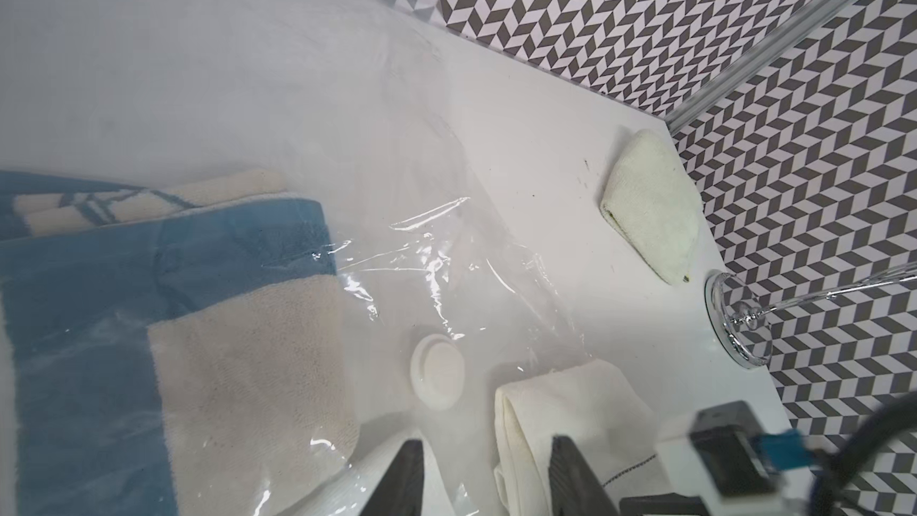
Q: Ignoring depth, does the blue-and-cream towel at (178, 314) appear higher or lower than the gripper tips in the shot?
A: higher
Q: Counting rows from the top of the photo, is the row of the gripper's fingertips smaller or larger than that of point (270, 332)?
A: larger
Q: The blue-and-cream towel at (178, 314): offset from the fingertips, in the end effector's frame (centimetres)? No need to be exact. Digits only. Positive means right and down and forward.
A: (-16, 4, 10)
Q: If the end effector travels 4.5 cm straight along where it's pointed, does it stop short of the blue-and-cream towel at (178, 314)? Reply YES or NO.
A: YES
